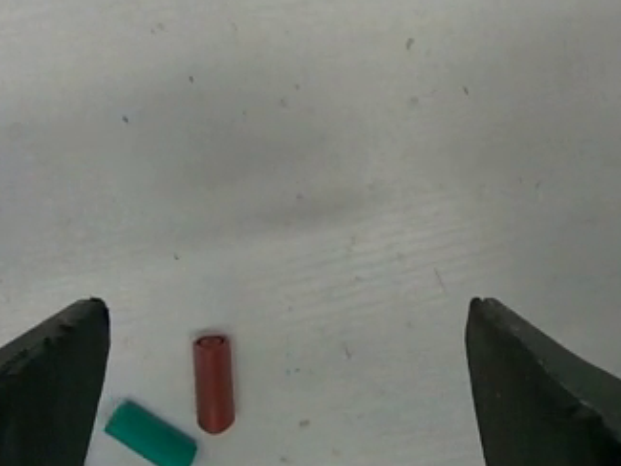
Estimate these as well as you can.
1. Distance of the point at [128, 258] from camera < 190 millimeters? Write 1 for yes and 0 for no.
0
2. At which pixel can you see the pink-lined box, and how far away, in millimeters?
Not found
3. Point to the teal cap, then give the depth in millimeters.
[151, 440], 254 millimeters
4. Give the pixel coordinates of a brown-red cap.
[213, 382]
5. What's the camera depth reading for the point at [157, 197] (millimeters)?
240 millimeters
